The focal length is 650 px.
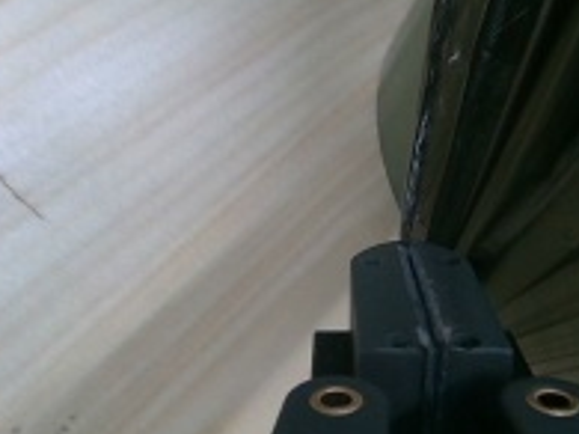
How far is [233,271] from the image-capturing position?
0.164 meters

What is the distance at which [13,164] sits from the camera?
158 mm

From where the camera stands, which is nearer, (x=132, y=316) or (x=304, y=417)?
(x=304, y=417)

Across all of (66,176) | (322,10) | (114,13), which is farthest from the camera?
(322,10)

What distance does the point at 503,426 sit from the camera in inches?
2.71

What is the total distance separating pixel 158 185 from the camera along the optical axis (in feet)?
0.552

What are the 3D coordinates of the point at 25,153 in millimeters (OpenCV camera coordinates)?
(-62, -15, 160)

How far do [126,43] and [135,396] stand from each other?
0.097 m

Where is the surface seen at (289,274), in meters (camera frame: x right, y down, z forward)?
(0.000, 0.015, 0.169)

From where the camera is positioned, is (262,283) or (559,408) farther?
(262,283)

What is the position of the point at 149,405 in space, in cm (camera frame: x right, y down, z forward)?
(-3.1, 4.2, 14.4)

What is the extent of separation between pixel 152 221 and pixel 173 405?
0.149 ft

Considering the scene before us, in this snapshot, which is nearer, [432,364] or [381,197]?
[432,364]

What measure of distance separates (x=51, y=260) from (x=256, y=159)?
6.0 cm

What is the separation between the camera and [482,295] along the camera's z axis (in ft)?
0.304

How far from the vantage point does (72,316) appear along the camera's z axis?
147mm

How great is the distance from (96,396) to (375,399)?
89 mm

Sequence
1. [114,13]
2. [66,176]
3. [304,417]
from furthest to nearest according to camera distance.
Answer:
[114,13] > [66,176] > [304,417]

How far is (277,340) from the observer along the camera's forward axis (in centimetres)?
16.0

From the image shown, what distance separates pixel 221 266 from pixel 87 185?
0.037 meters

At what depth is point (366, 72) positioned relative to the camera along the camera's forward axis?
211 millimetres

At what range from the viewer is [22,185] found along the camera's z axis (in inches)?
6.16
